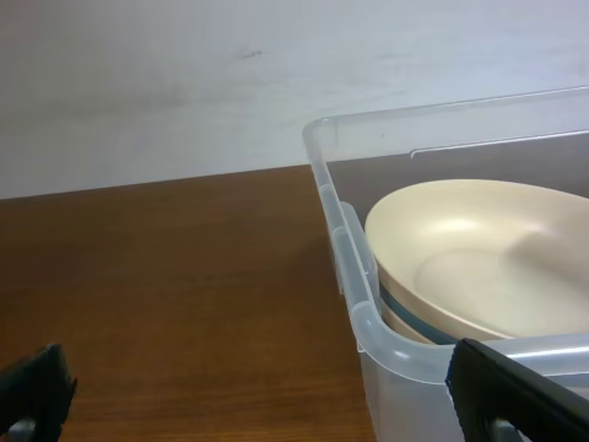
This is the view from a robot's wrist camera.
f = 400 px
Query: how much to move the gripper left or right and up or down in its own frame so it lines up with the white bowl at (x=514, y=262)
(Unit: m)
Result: The gripper should go 0.205 m right and 0.100 m down.
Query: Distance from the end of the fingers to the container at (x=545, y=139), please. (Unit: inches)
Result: My estimate: 15.3 in.
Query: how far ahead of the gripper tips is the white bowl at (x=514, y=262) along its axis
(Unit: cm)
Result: I'd say 20.6 cm.
